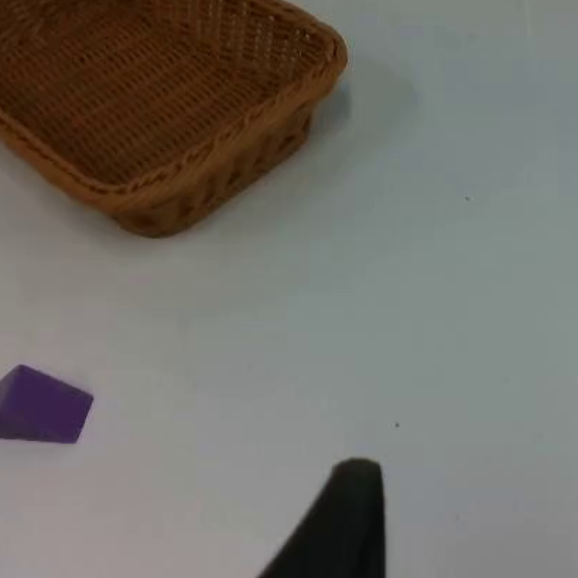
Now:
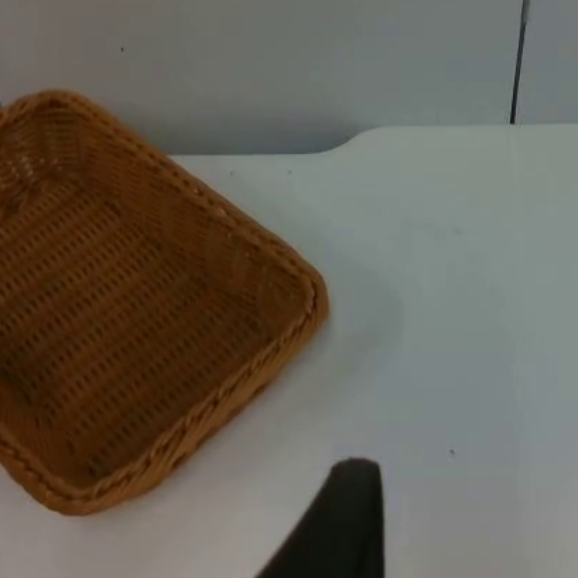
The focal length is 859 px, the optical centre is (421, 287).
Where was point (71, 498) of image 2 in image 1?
[106, 191]
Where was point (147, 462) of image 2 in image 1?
[179, 167]
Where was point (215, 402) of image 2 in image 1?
[241, 125]
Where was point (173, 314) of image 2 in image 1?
[201, 98]
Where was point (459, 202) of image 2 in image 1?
[473, 16]
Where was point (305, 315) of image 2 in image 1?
[326, 62]
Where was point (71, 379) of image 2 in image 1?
[105, 145]
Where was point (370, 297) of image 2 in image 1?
[388, 87]
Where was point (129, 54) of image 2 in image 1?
out of view
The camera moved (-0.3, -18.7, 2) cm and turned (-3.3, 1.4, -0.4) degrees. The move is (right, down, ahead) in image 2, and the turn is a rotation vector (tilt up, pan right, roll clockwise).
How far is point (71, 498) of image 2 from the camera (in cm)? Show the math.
Match in image 1: (106, 191)
Lens distortion: small
Corrected for the turn = (106, 191) rotated by (3.3, -1.4, 0.4) degrees = (80, 137)
Shift in y = 137 - 498 = -361 px
Pixels from centre = 137 - 287 = -150 px
Depth = (focal length * move down - pixels from centre * move ahead) / shift = (859 * (-18.7) - (-150) * 2) / (-361) = (-16063.3 - (-300)) / (-361) = -15763.3 / (-361) = 43.7 cm
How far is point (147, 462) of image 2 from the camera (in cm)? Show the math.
Match in image 1: (179, 167)
Lens distortion: small
Corrected for the turn = (179, 167) rotated by (3.3, -1.4, 0.4) degrees = (155, 113)
Shift in y = 113 - 462 = -349 px
Pixels from centre = 113 - 287 = -174 px
Depth = (focal length * move down - pixels from centre * move ahead) / shift = (859 * (-18.7) - (-174) * 2) / (-349) = (-16063.3 - (-348)) / (-349) = -15715.3 / (-349) = 45.0 cm
